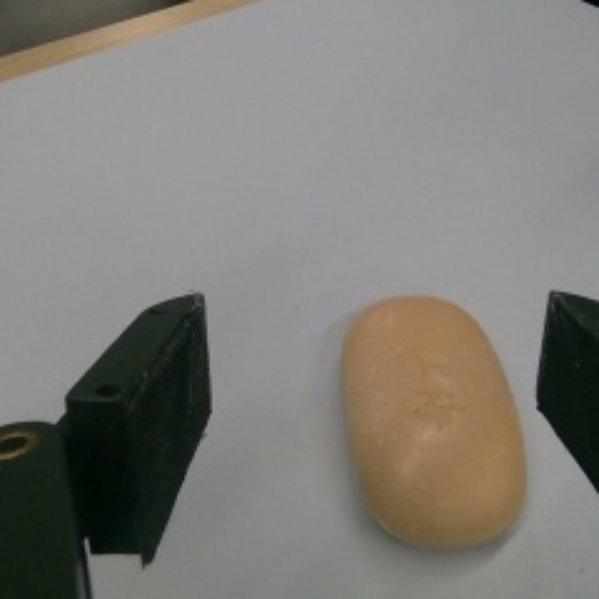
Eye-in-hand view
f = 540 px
is the soap thinner than 0.12 metres across
A. No
B. Yes
B.
The soap length?
A. 0.087 metres
B. 0.155 metres
C. 0.049 metres
A.
